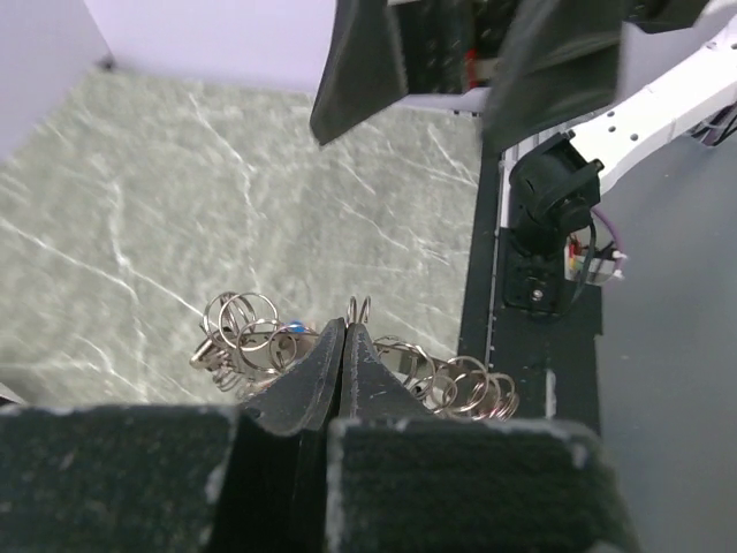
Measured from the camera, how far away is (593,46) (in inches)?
6.94

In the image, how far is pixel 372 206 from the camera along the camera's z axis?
0.61m

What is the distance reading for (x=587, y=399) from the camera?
1.531ft

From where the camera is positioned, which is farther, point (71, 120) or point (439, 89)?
point (71, 120)

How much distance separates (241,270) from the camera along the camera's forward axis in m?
0.56

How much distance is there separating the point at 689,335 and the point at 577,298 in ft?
0.41

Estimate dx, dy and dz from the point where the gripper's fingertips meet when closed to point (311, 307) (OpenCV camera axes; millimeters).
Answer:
(-60, 15, 385)

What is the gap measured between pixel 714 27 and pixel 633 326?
417 mm

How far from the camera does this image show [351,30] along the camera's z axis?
216 millimetres

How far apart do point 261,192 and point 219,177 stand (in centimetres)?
7.3

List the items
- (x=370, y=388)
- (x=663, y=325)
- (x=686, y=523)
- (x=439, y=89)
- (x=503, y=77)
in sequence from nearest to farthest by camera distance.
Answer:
(x=370, y=388) < (x=503, y=77) < (x=439, y=89) < (x=686, y=523) < (x=663, y=325)

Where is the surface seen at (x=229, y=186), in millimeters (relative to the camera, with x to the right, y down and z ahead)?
(-195, -133, 639)

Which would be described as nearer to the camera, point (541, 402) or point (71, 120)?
point (541, 402)

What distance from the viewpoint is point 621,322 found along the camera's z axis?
51.3 cm

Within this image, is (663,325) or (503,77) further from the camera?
(663,325)

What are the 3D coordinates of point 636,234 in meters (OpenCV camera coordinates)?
(0.349, -0.058, 0.579)

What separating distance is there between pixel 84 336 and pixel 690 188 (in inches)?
31.81

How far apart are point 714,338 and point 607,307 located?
0.12m

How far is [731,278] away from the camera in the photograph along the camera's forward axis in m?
0.54

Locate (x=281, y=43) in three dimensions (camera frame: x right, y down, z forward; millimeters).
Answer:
(-140, -386, 732)

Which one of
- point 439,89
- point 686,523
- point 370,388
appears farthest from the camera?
point 686,523

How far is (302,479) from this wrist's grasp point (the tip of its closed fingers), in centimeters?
9.8

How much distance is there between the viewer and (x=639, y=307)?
52.3 centimetres

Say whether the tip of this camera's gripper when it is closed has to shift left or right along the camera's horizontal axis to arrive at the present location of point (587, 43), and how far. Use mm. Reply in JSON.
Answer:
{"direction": "right", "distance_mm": 93}

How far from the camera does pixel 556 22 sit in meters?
0.16

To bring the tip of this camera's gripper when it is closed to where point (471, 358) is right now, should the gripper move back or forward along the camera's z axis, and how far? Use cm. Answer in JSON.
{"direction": "forward", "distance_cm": 34.3}

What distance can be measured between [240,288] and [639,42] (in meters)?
0.64
